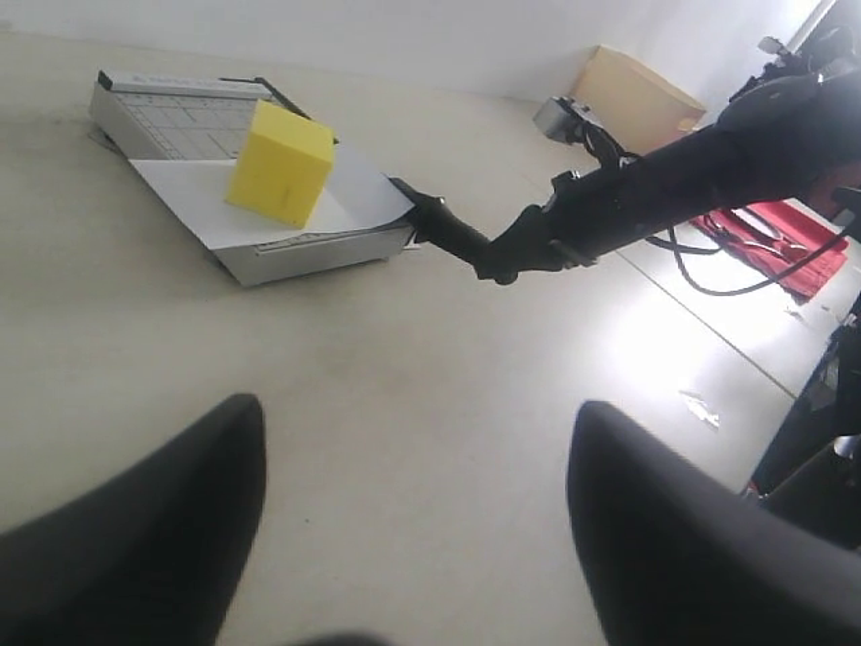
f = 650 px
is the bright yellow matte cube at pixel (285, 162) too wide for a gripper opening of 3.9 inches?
no
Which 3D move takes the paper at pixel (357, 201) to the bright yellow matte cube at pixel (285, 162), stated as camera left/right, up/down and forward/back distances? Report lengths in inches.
left 1.6 inches, up 0.5 inches, back 4.1 inches
